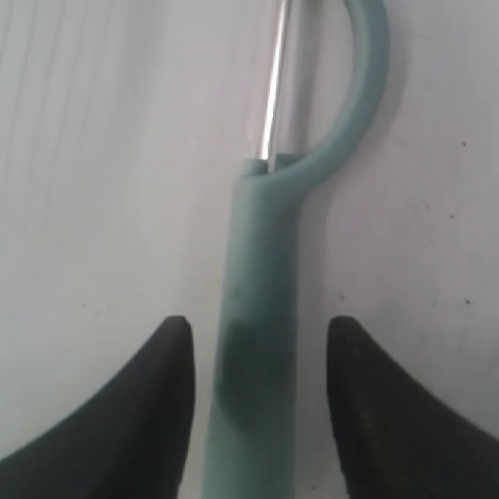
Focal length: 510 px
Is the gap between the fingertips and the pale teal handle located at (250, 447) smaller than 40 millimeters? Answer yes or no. Yes
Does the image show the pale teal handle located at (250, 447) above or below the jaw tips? Below
